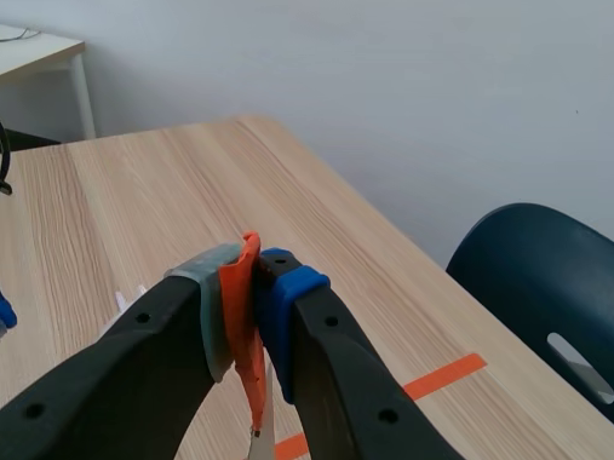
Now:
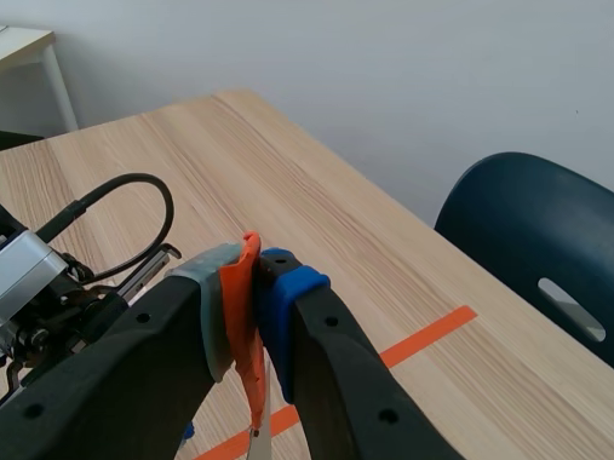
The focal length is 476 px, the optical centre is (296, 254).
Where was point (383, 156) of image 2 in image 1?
[397, 196]
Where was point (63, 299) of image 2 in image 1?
moved
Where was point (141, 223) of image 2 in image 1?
[152, 236]
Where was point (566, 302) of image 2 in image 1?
[576, 361]
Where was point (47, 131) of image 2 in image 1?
[67, 137]
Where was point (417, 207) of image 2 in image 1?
[425, 250]
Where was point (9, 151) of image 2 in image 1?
[27, 152]
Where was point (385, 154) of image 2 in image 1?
[399, 194]
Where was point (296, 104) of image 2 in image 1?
[315, 136]
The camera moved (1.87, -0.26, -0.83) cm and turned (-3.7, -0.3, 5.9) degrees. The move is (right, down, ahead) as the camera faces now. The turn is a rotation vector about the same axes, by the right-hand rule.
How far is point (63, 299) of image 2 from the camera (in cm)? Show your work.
Match in image 1: it moved, so can't triangulate
Depth by eye ~ 29.5 cm
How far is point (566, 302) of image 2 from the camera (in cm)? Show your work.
Match in image 1: (576, 361)
Lens distortion: small
Without the rotation = (576, 361) rotated by (3.7, 0.3, -5.9) degrees = (584, 300)
Shift in x = 584 - 566 = 18 px
Pixels from centre = 584 - 296 = 288 px
Depth = (focal length * move right - pixels from centre * move ahead) / shift = (476 * 1.87 - 288 * (-0.83)) / 18 = (890.12 - (-239.04)) / 18 = 1129.16 / 18 = 62.7 cm
